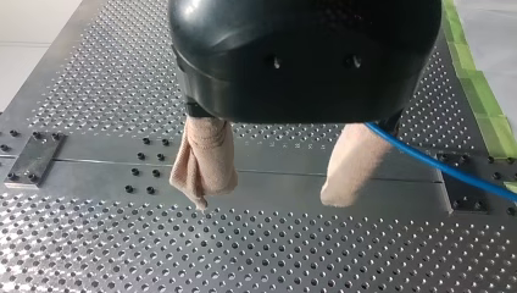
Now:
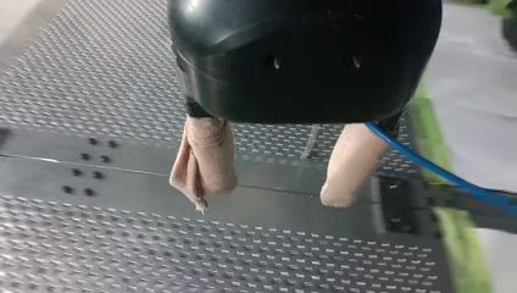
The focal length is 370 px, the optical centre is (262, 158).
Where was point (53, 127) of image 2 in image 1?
[106, 130]
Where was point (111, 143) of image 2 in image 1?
[165, 141]
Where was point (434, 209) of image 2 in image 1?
[503, 184]
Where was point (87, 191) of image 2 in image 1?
[149, 189]
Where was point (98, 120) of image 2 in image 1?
[149, 120]
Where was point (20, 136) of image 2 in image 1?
[75, 140]
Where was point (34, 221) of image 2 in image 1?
[103, 222]
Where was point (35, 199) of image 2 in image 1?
[101, 201]
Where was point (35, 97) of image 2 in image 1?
[86, 102]
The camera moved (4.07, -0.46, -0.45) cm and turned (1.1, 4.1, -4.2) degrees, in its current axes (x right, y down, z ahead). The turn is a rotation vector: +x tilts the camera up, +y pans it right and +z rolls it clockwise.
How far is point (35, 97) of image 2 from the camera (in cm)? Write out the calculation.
Same point in image 1: (86, 102)
Lens distortion: small
Corrected for the turn = (86, 102) rotated by (-1.1, -4.1, 4.2) degrees = (58, 93)
Disparity in x = 58 - 35 = 23 px
Pixels from centre = 58 - 262 = -204 px
Depth = (focal length * move right - pixels from centre * move ahead) / disparity = (370 * 4.07 - (-204) * (-0.45)) / 23 = (1505.9 - 91.8) / 23 = 1414.1 / 23 = 61.5 cm
